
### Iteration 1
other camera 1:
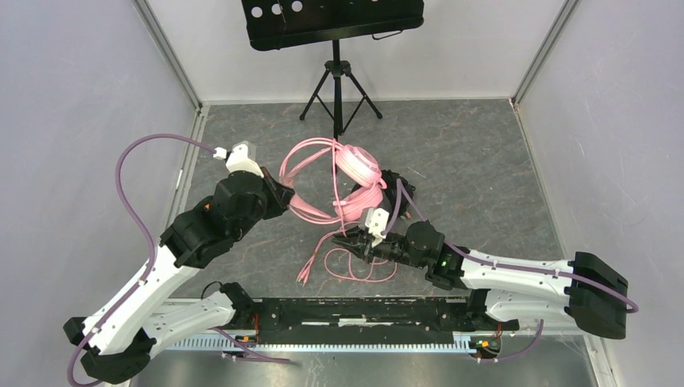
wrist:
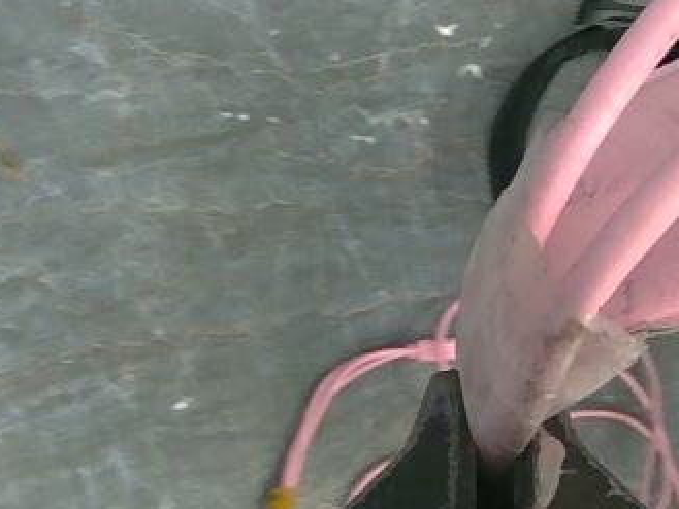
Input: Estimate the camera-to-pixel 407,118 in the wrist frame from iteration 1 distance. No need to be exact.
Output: 451 millimeters
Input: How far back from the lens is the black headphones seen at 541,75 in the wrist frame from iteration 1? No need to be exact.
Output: 437 millimeters

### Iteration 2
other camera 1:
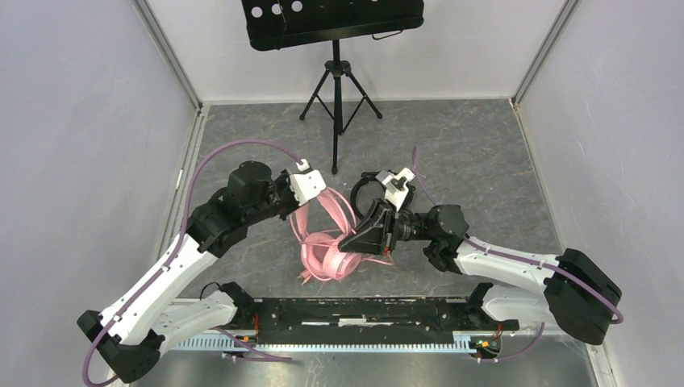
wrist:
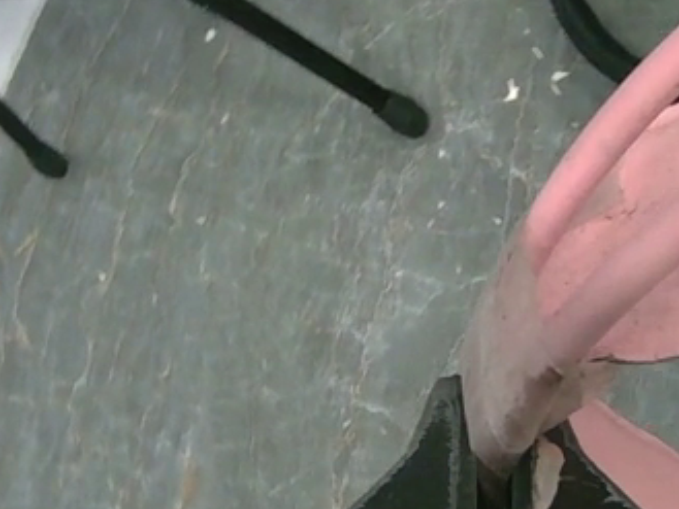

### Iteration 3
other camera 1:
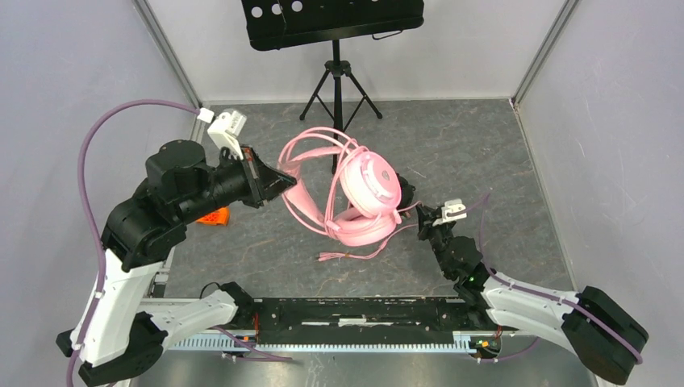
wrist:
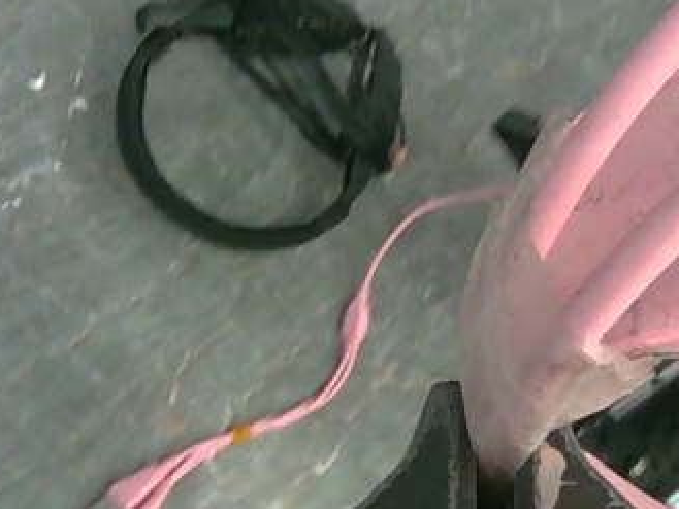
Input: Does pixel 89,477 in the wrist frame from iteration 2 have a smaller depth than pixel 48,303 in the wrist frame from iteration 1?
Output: No
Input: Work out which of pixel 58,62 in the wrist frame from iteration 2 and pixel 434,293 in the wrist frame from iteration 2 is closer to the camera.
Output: Pixel 434,293 in the wrist frame from iteration 2
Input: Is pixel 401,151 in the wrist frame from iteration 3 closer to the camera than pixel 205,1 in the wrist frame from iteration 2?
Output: No
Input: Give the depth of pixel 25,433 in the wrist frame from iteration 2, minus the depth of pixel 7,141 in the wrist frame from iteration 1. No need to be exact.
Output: 189 millimeters
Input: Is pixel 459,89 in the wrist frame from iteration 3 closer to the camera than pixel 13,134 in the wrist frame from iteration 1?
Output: No
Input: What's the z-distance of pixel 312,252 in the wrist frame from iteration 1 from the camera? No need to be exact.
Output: 426 millimeters
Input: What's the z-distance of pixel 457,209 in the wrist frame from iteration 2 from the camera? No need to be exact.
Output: 437 millimeters
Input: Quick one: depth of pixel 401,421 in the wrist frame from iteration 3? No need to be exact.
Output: 590 millimeters
